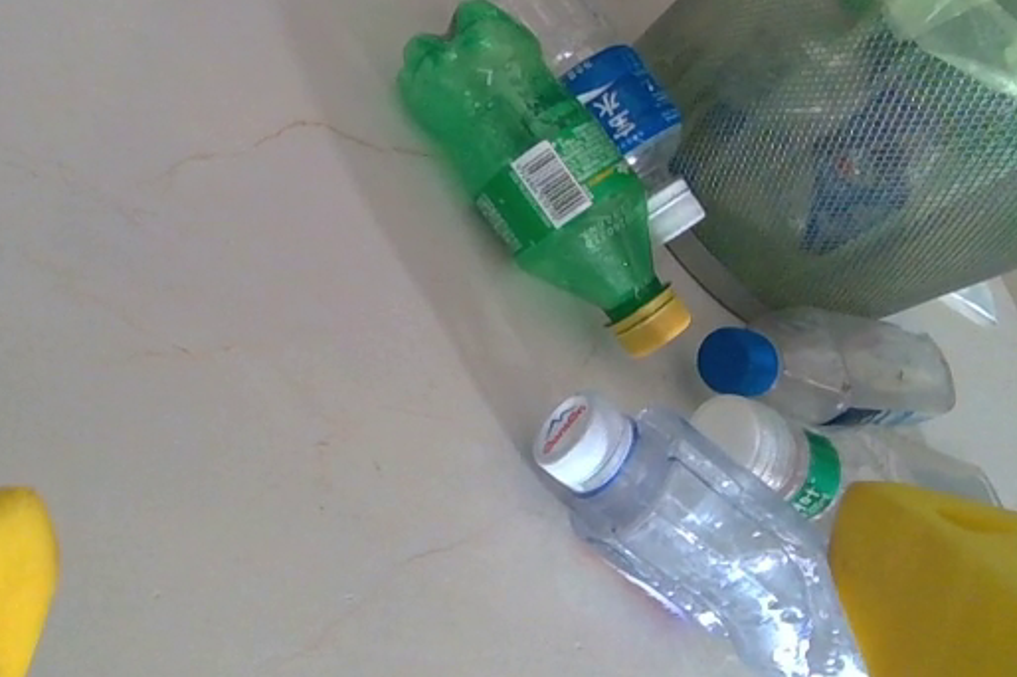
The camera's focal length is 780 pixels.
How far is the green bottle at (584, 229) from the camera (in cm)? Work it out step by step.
Physical span ~ 15.2 cm
Edges: (443, 36), (666, 342)
Apparent span = sqrt((666 - 443)**2 + (342 - 36)**2) = 379 px
Distance from the camera = focal length * physical span / apparent span = 780 * 15.2 / 379 = 31.3 cm
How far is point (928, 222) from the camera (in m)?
0.342
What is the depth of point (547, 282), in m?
0.322
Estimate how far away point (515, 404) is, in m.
0.296
